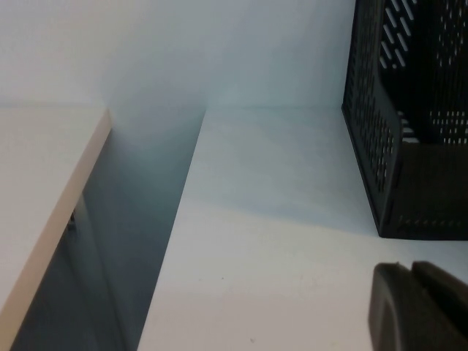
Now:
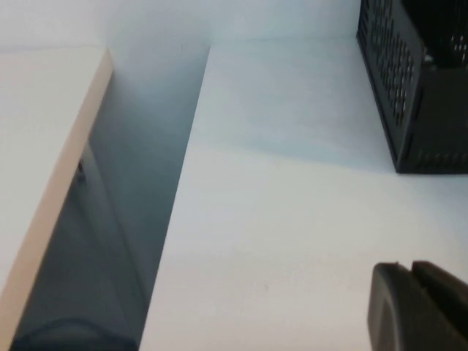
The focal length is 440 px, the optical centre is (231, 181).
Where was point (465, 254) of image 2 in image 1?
hidden
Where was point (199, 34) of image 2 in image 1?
[196, 99]
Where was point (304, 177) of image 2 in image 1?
[292, 237]
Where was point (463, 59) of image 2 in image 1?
[440, 133]
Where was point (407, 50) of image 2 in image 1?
[387, 126]
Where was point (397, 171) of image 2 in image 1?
[379, 234]
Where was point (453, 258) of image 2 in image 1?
hidden
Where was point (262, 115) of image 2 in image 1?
[253, 176]
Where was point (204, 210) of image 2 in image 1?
[195, 266]
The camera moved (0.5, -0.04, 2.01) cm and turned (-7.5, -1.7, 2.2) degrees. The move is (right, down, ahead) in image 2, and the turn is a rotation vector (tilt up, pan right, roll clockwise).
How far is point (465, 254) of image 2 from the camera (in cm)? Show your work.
Match in image 1: hidden, so can't triangulate
Depth by eye ≈ 31.9 cm
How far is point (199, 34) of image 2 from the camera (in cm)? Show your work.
Match in image 1: (196, 99)
Lens distortion: small
With the camera's turn undone = (196, 99) rotated by (7.5, 1.7, -2.2) degrees = (204, 39)
Disparity in x = 204 - 199 = 5 px, too small to triangulate
Depth by eye ≈ 59.9 cm
